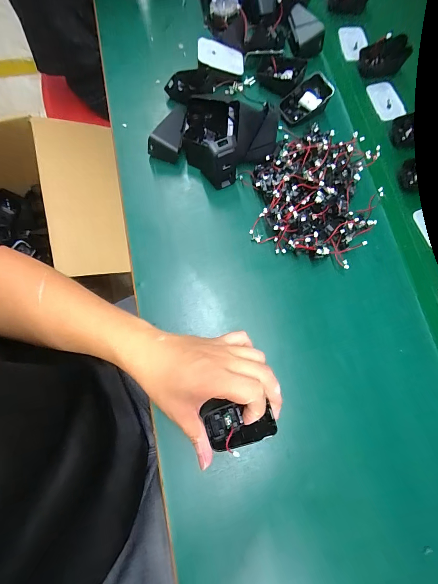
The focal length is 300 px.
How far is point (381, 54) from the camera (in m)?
0.45
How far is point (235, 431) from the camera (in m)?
0.31
